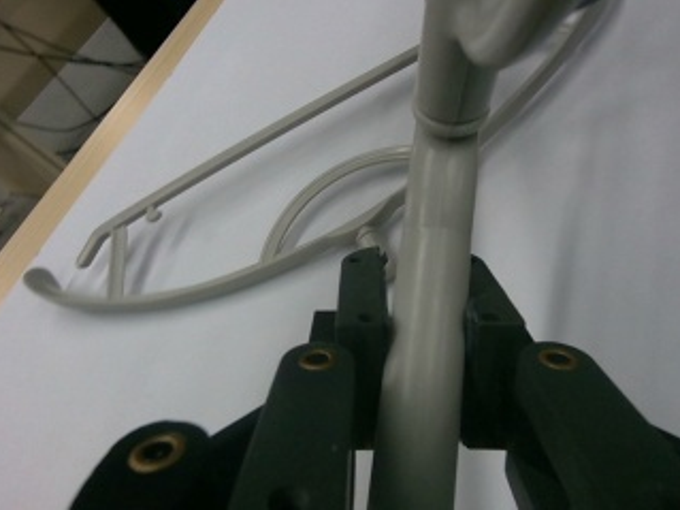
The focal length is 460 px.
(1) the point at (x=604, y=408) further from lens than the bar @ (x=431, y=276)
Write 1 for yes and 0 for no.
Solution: 0
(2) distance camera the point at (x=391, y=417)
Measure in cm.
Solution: Approx. 7.7 centimetres.
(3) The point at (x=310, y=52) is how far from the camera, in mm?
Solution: Approx. 375 millimetres.
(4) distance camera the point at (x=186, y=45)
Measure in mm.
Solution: Approx. 511 millimetres.
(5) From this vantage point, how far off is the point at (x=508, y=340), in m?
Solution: Approx. 0.077 metres.
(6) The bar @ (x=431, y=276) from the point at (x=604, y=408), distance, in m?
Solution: Approx. 0.037 metres.
